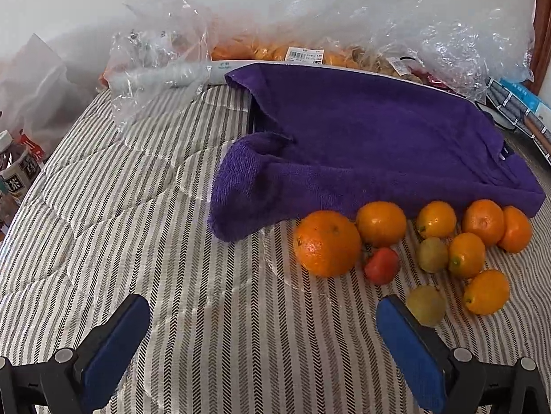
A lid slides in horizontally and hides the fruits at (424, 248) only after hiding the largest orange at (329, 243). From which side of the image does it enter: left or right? Left.
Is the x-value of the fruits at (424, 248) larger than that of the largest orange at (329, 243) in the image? Yes.
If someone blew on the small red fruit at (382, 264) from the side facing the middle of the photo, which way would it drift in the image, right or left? Right.
